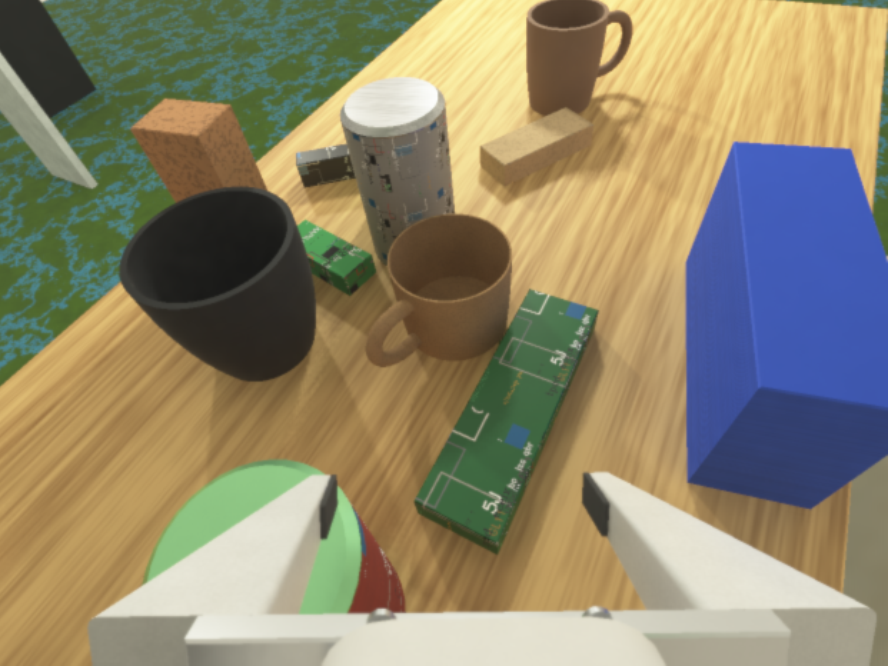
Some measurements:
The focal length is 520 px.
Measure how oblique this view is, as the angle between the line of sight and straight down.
37°.
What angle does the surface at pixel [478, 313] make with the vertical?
1°.
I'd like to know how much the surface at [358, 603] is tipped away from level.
89°.
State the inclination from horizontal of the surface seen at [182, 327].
88°.
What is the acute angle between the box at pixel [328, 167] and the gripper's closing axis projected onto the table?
8°.
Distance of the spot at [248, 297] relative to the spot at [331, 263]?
0.116 meters.
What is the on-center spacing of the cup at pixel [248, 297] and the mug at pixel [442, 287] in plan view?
0.135 meters.
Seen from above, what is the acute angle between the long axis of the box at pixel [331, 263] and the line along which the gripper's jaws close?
40°.
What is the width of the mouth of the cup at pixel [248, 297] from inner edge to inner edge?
0.092 meters.
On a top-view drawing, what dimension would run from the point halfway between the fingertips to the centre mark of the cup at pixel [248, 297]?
0.215 meters.
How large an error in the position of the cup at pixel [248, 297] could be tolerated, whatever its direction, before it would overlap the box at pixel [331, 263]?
0.022 meters.
